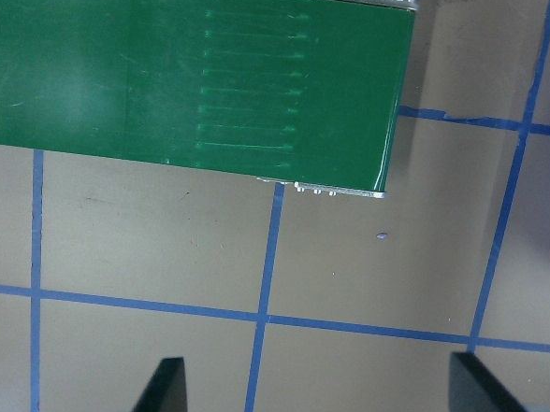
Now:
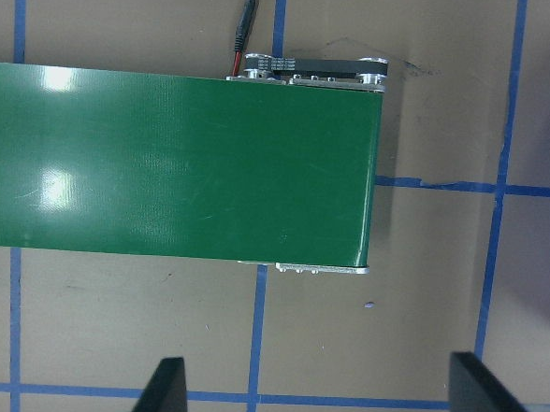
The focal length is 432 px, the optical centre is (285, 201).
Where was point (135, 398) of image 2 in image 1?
[149, 310]
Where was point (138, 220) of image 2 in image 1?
[161, 128]
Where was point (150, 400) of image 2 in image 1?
on the gripper
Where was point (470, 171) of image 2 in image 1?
[496, 106]
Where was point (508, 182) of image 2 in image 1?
[534, 121]
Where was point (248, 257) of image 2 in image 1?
[267, 174]
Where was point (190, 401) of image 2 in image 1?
[202, 316]
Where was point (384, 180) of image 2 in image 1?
[408, 111]
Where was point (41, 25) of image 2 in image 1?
out of view
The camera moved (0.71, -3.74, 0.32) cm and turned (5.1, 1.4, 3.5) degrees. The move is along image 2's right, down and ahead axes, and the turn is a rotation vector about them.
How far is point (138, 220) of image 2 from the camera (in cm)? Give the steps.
In image 1: (161, 128)
Lens distortion: small
Without the rotation = (161, 128) rotated by (-5.1, -1.4, -3.5) degrees = (148, 175)
Shift in y = 175 − 220 = -45 px
Pixels from centre = 175 − 201 = -26 px
Depth = (focal length × move down − pixels from centre × move ahead) ÷ shift = (432 × (-3.74) − (-26) × 0.32) ÷ (-45) = (-1615.68 − (-8.32)) ÷ (-45) = -1607.36 ÷ (-45) = 35.7 cm
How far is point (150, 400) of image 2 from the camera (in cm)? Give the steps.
In image 1: it moves with the camera, so can't triangulate
Depth ≈ 11.6 cm
